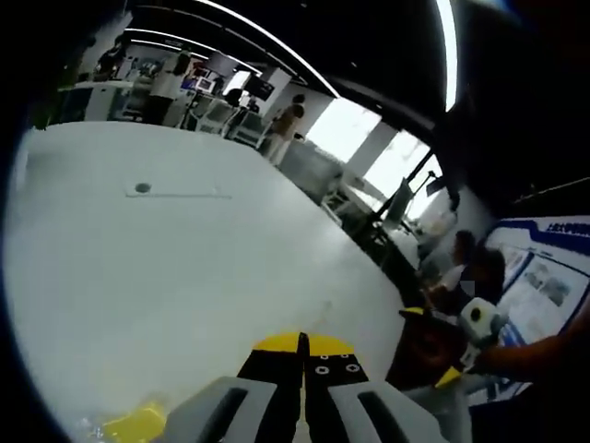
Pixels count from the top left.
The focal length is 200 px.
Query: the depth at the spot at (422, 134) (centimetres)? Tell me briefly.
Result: The camera is separated from the spot at (422, 134) by 315.0 centimetres.
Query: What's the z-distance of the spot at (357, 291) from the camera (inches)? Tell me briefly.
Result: In camera coordinates, the spot at (357, 291) has a depth of 19.5 inches.
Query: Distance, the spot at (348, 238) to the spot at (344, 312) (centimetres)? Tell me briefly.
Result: The distance separating the spot at (348, 238) and the spot at (344, 312) is roughly 41.2 centimetres.
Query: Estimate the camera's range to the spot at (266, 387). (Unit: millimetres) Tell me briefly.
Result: The camera sees the spot at (266, 387) at a depth of 54 millimetres.
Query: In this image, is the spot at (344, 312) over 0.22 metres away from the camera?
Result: Yep.
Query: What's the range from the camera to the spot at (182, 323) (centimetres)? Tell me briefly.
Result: The z-distance from the camera to the spot at (182, 323) is 19.1 centimetres.
